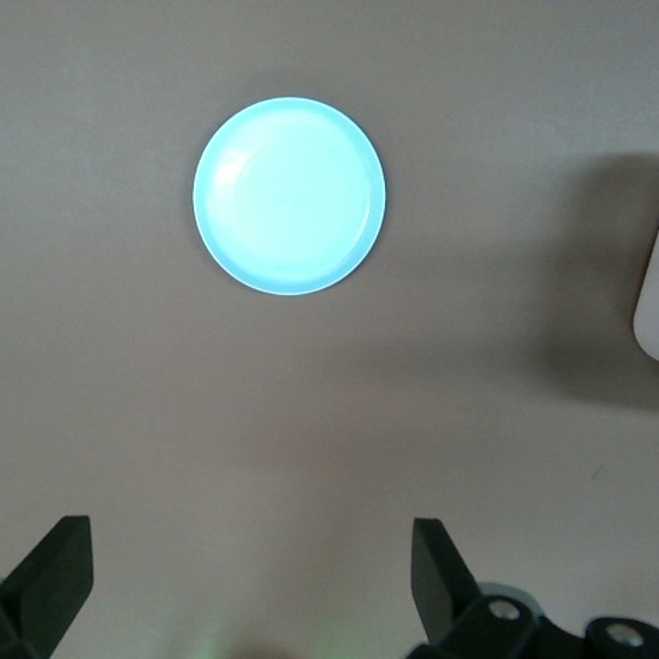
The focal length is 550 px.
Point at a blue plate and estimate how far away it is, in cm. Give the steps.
Location: (291, 196)
Edges: (289, 97), (289, 295)
Size in the image = 295 − 97 = 198 px
True size ≈ 18.7 cm
Distance from the camera = focal length × true size ÷ size in the image = 550 × 18.7 ÷ 198 = 51.9 cm
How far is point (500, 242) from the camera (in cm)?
54.9
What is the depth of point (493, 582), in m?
0.646
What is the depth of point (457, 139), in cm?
52.5
